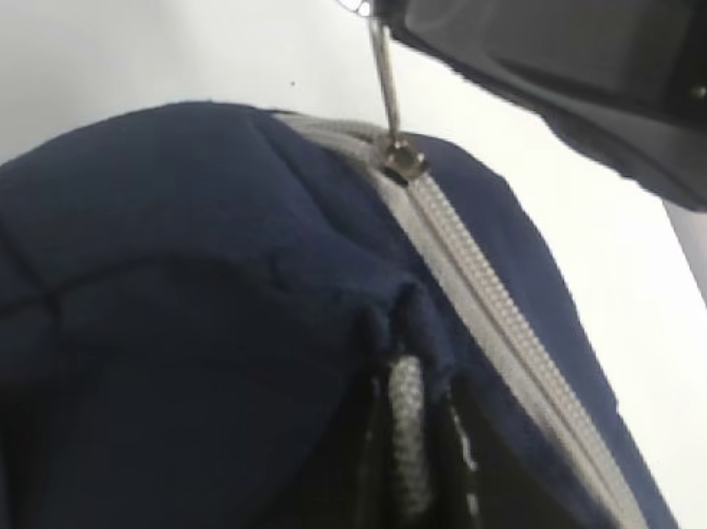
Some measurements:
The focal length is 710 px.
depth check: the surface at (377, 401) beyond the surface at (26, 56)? no
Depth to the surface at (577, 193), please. 52.2 cm
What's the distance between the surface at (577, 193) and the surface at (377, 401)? 45.7 cm
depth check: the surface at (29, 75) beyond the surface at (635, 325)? no
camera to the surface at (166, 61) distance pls 34.0 cm
